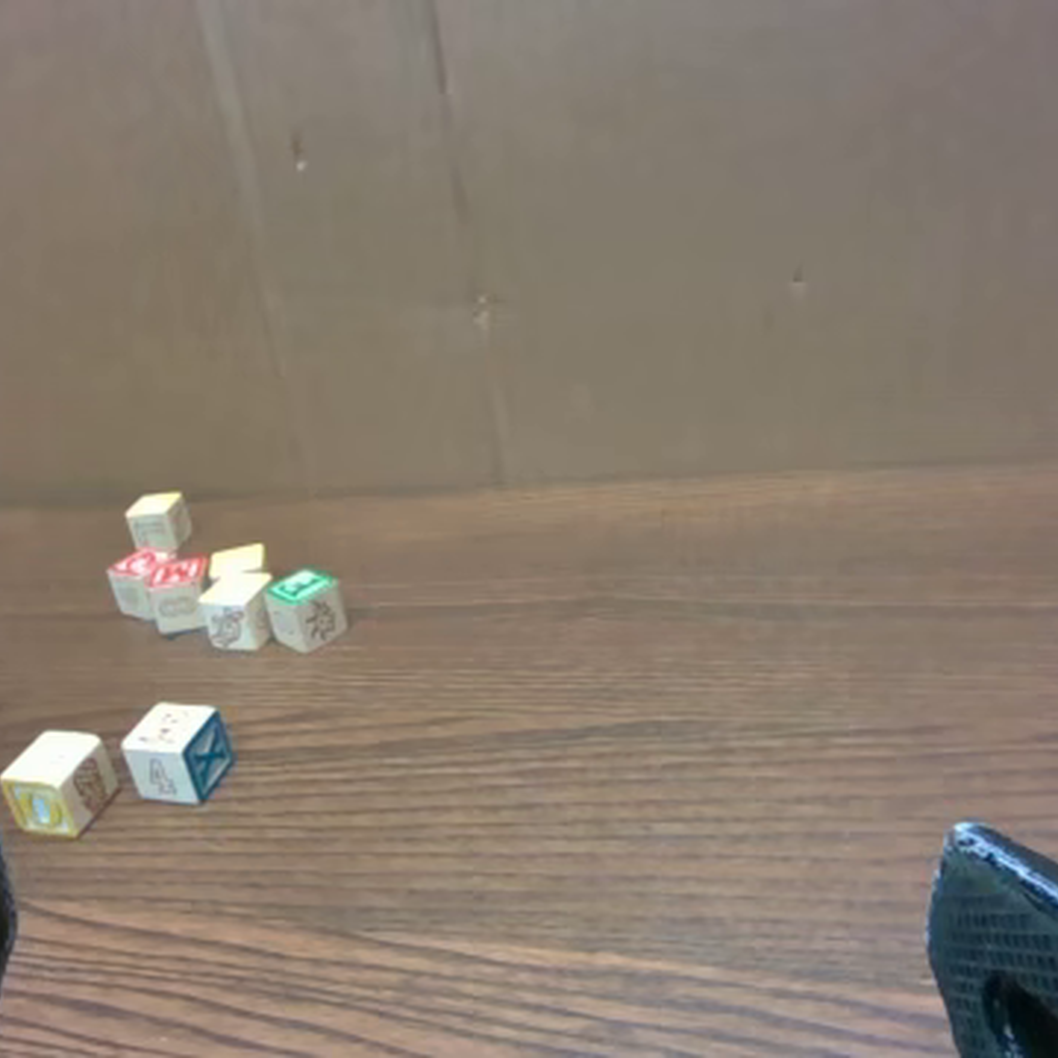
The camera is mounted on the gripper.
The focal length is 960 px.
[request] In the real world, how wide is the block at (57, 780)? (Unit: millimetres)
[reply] About 48 millimetres
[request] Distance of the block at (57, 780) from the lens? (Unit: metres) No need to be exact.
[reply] About 0.38 metres
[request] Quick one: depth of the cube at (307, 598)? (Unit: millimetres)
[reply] About 490 millimetres
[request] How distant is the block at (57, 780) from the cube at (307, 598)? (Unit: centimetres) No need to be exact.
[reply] About 15 centimetres
